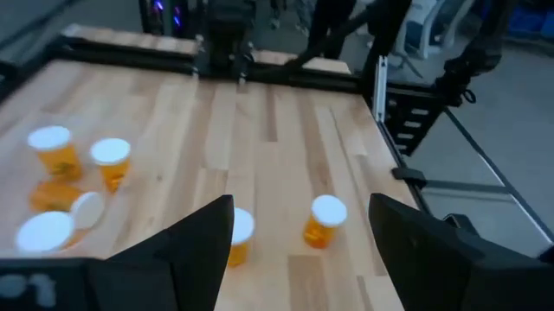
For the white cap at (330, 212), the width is 4.4 cm.
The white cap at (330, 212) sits 35.0 cm from the camera.
